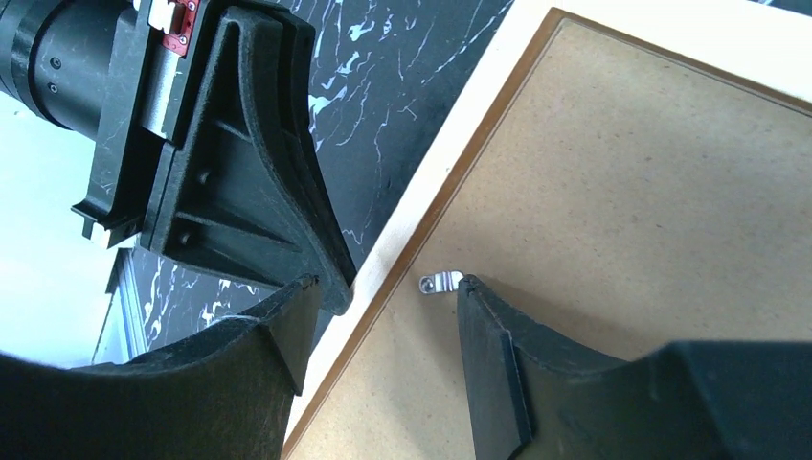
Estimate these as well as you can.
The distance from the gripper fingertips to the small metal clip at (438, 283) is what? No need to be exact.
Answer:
The distance separating the small metal clip at (438, 283) from the fingertips is 1 inch.
